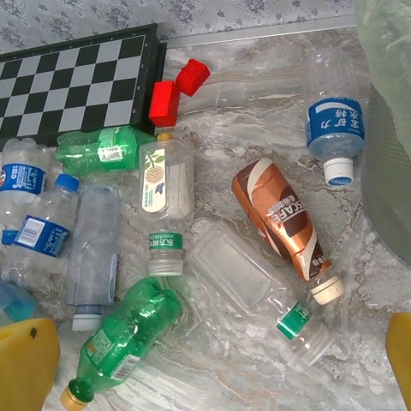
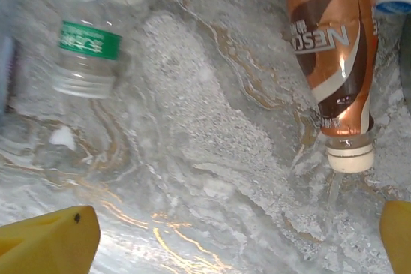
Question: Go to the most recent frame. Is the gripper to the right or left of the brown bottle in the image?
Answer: Left

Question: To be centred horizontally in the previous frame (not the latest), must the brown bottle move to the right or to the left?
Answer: Left

